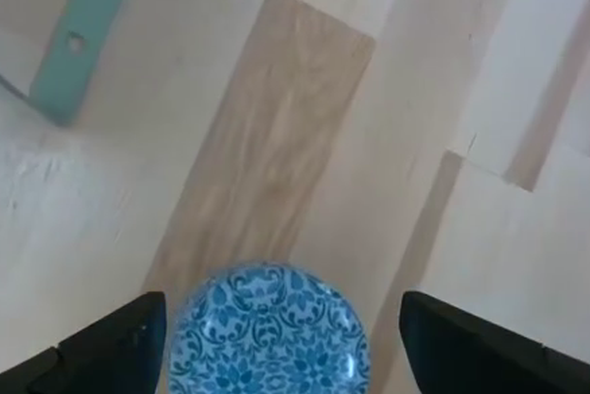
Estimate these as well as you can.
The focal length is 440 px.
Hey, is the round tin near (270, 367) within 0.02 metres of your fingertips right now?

No.

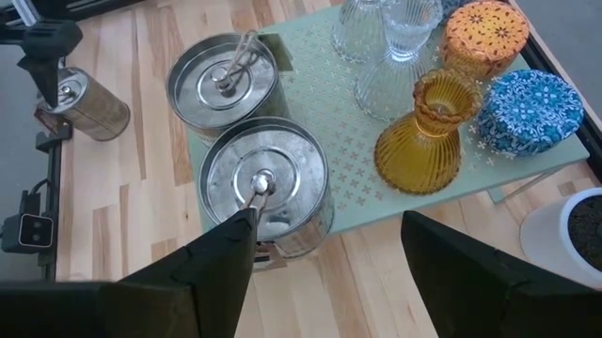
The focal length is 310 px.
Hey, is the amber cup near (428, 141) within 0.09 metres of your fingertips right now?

No.

